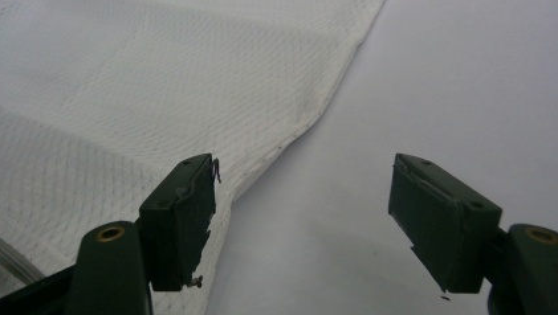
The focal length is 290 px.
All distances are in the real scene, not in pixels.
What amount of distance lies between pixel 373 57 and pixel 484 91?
76 mm

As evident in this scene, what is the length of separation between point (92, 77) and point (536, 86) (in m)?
0.32

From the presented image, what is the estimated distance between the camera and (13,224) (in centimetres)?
16.7

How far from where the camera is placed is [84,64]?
0.24 m

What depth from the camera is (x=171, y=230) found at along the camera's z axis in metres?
0.07

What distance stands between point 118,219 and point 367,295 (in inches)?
5.49

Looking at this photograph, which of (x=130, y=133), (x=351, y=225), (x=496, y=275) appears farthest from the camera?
(x=130, y=133)

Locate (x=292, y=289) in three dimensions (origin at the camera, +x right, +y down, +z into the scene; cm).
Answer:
(0.6, 6.3, 13.7)

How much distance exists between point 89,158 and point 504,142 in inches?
10.06

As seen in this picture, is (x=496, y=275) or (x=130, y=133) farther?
(x=130, y=133)

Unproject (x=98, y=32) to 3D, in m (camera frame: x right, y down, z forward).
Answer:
(-0.167, -0.116, 0.265)

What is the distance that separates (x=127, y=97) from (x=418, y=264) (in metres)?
0.22

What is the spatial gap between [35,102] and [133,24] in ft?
0.35

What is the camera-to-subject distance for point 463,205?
0.07 metres

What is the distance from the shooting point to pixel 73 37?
265mm

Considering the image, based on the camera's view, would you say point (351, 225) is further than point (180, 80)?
No

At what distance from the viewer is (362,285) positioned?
0.447 ft

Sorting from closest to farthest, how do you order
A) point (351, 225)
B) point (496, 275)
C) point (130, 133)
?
point (496, 275) → point (351, 225) → point (130, 133)

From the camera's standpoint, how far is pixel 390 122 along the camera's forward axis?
18.2 centimetres

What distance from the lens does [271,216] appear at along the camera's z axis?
0.516 ft

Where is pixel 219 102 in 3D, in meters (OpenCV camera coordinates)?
(-0.042, -0.039, 0.204)

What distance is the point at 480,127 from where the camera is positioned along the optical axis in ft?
0.57

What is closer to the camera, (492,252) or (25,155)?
(492,252)
